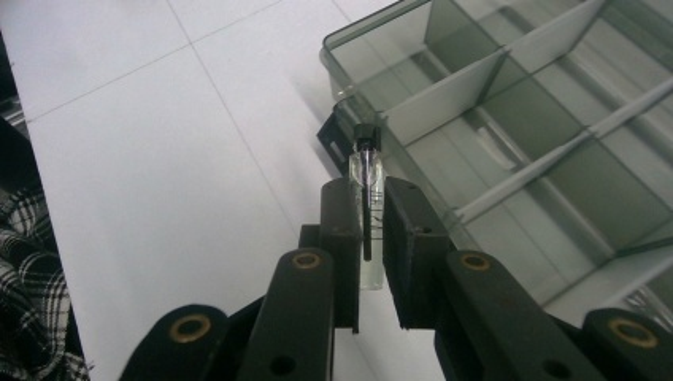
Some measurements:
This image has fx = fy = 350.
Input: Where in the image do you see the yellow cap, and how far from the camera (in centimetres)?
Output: I don't see a yellow cap.
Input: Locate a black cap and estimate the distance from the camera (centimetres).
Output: 365,137, 9.4 cm
